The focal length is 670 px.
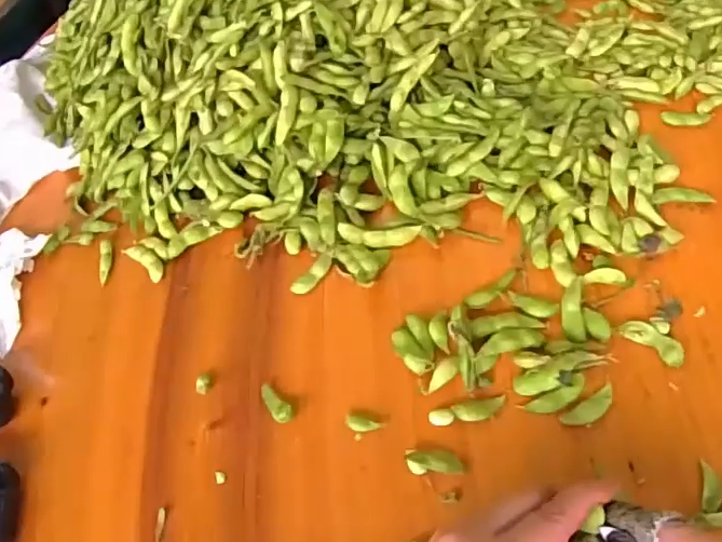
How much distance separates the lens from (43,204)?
2.045 ft

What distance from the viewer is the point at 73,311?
0.53 meters

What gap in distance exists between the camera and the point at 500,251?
0.45 meters

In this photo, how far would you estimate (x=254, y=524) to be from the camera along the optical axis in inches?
15.16

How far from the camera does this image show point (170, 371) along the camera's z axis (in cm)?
46.8

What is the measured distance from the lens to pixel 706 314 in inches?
14.53

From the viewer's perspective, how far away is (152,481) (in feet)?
1.39

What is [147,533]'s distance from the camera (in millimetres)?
402

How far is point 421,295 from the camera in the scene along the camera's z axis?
0.44 m
